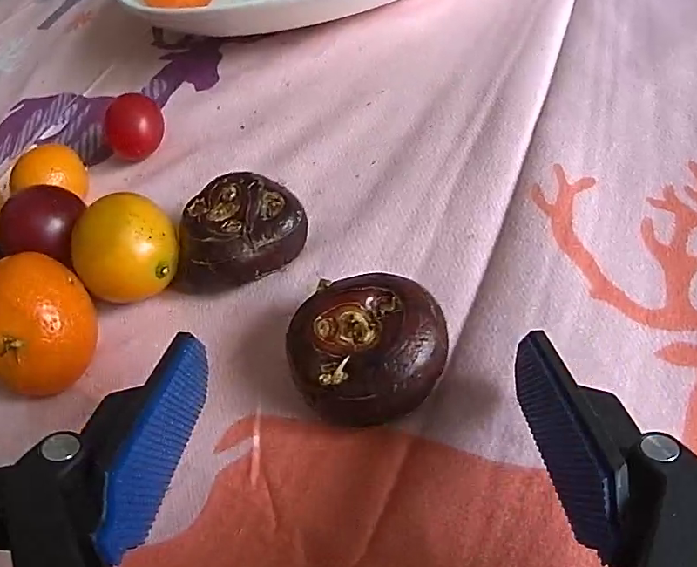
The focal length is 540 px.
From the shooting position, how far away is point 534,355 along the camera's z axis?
0.106 metres

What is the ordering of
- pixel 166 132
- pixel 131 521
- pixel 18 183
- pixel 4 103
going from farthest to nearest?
pixel 4 103 > pixel 166 132 > pixel 18 183 > pixel 131 521

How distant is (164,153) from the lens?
0.223m

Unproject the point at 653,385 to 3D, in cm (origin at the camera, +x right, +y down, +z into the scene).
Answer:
(7.6, 2.8, 12.0)

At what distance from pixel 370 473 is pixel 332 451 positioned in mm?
12

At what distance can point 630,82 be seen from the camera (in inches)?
7.10

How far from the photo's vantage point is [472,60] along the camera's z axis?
0.213m

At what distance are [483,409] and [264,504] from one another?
0.059 meters

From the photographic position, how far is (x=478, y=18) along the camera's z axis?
233 millimetres

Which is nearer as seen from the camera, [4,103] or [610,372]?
[610,372]

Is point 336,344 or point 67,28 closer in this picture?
point 336,344

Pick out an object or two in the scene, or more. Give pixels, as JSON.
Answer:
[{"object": "dark water chestnut", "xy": [367, 347]}]

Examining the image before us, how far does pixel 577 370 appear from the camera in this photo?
0.128m

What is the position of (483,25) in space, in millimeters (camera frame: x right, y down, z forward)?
(64, -120, 228)

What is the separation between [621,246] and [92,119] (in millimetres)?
259

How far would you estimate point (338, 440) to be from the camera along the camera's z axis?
0.438 ft

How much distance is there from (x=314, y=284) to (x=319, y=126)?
7.8 centimetres

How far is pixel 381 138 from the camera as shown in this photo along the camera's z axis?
19.8 centimetres
